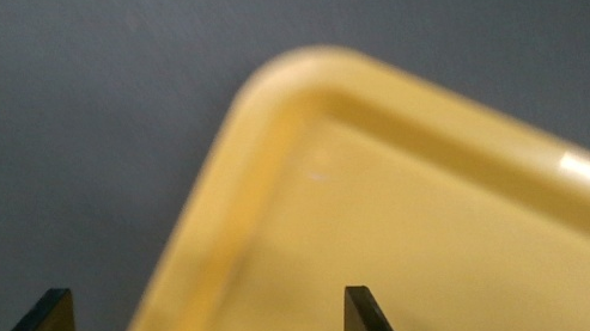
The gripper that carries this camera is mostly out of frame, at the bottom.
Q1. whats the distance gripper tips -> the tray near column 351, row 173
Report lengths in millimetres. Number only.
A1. 84

